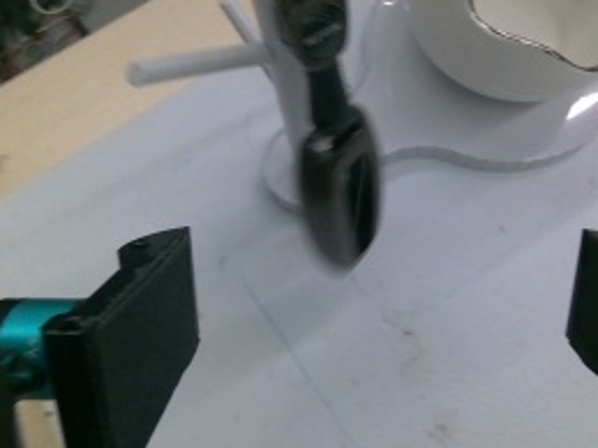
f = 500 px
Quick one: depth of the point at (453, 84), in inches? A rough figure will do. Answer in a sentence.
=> The z-distance from the camera to the point at (453, 84) is 12 in.
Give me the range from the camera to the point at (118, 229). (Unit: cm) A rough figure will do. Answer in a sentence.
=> The point at (118, 229) lies at roughly 31 cm from the camera.
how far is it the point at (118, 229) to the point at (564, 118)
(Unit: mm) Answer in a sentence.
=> The vector from the point at (118, 229) to the point at (564, 118) has a length of 279 mm.
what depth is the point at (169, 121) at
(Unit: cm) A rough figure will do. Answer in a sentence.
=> The distance between the lens and the point at (169, 121) is 33 cm.
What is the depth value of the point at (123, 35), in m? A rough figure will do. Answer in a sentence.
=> The point at (123, 35) is at a depth of 0.37 m.
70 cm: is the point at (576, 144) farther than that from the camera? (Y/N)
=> N
